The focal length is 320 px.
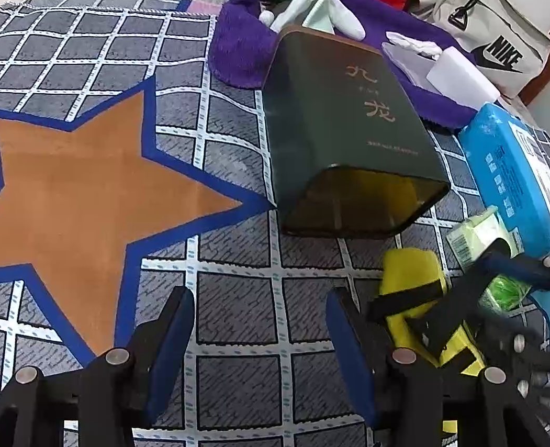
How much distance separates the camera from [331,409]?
0.133 metres

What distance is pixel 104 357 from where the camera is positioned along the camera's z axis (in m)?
0.072

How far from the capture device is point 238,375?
129 mm

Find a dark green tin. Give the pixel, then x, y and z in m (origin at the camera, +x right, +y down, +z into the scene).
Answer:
(344,122), at (0.032, -0.045, 0.138)

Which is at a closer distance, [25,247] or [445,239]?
[25,247]

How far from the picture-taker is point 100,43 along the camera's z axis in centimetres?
20.1

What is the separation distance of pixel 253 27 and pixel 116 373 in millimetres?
221

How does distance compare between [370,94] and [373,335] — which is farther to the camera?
[370,94]

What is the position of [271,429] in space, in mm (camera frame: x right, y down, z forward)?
(-1, 91, 122)

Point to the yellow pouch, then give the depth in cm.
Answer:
(417, 274), 16.0 cm

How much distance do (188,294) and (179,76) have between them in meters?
0.161

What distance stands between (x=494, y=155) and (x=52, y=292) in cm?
33.8

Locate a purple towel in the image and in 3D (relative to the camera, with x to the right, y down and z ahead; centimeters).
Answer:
[245,43], at (-2.0, -12.4, 19.7)

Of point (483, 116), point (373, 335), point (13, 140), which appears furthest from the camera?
point (483, 116)

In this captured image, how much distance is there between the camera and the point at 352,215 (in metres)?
0.165

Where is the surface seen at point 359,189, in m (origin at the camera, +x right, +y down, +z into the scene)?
(0.038, -0.015, 0.142)

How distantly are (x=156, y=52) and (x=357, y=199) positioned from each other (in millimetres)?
189

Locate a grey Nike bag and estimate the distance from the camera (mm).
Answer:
(491, 33), 359 mm

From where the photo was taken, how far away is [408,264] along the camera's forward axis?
0.160 metres

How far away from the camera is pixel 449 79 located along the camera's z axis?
30.1 centimetres

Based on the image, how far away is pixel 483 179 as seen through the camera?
25.4 centimetres
